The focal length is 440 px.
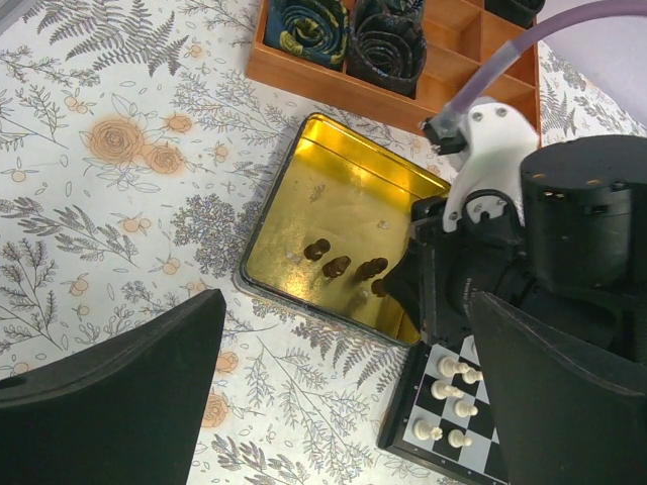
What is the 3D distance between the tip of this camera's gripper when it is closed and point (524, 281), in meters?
0.12

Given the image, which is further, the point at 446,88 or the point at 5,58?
the point at 446,88

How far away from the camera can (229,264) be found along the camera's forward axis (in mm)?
394

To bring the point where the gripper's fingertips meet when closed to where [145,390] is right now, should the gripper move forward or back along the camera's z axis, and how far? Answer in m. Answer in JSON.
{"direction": "back", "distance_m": 0.054}

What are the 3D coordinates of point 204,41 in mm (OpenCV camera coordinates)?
(-117, -199, 440)

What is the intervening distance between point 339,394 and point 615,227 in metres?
0.30

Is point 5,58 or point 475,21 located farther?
point 475,21

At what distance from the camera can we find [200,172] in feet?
1.33

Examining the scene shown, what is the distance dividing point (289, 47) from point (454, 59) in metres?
0.21

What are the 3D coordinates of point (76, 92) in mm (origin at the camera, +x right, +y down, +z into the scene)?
(-211, -129, 388)

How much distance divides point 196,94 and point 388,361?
0.32m

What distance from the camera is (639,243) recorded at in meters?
0.15

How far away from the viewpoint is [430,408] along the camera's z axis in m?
0.40

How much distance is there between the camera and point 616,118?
0.64 m

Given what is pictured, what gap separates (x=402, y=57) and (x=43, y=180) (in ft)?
1.18

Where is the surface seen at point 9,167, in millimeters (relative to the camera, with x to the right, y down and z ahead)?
(-245, -59, 357)

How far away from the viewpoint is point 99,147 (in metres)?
0.38

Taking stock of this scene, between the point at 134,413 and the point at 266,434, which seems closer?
the point at 134,413

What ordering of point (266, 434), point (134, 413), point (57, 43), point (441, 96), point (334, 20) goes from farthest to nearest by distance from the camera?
point (441, 96) → point (334, 20) → point (57, 43) → point (266, 434) → point (134, 413)

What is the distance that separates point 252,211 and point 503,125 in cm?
24.5

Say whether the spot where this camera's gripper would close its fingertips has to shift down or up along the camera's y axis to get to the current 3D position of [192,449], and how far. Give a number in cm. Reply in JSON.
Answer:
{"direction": "down", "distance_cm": 3.8}

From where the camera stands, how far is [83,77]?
0.39 m

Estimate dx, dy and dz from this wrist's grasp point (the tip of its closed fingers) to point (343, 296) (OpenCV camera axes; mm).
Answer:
(10, 31, 267)

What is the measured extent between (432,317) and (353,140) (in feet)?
0.69

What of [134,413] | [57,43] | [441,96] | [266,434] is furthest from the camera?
[441,96]

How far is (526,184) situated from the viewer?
17.4 centimetres

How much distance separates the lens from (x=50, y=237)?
35.4 cm
